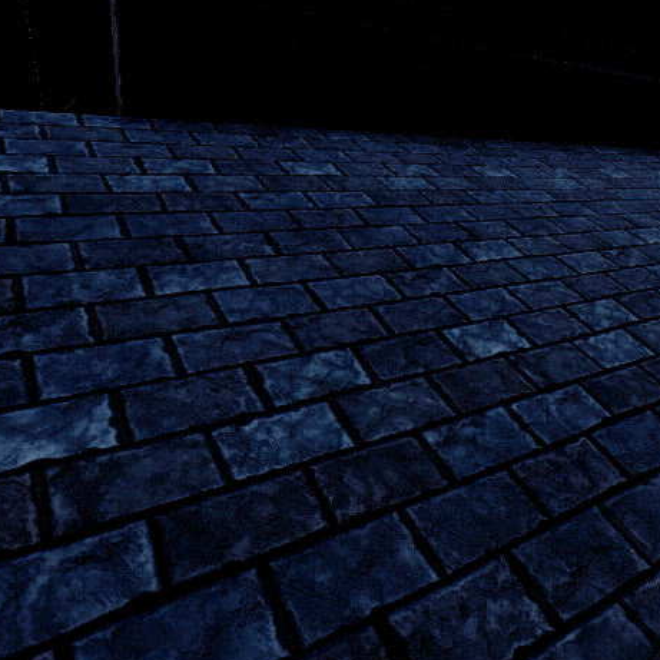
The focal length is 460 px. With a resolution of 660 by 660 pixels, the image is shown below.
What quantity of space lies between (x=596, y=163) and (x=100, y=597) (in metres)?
4.91

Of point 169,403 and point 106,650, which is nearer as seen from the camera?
point 106,650

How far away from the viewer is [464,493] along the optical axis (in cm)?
119

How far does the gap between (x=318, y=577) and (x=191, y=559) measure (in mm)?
268

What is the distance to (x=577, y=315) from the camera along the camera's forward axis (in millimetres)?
2086

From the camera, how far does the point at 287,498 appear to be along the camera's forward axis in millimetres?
1044

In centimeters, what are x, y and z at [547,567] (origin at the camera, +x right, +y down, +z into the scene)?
(52, 57, 108)

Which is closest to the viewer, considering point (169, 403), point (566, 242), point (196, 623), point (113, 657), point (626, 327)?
point (113, 657)

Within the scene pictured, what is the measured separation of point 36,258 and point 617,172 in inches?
180

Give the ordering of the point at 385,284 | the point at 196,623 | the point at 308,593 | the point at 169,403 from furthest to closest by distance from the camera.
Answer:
the point at 385,284
the point at 169,403
the point at 308,593
the point at 196,623

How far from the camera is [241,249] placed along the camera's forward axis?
6.08ft

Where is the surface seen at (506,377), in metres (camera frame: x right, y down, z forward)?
(0.60, 0.17, 1.62)

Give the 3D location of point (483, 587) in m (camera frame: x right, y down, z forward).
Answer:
(0.34, 0.58, 0.99)

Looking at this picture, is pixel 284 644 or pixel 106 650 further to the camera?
pixel 284 644

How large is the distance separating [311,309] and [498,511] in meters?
0.88

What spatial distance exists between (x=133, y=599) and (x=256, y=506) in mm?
309

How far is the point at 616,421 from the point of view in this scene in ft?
5.16

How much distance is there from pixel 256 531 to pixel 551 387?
1.17m

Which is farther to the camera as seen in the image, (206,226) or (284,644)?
(206,226)

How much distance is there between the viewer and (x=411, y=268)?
207cm

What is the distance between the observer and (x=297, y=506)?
1.04 m

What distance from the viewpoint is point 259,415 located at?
122 cm

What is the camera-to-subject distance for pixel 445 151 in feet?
11.8
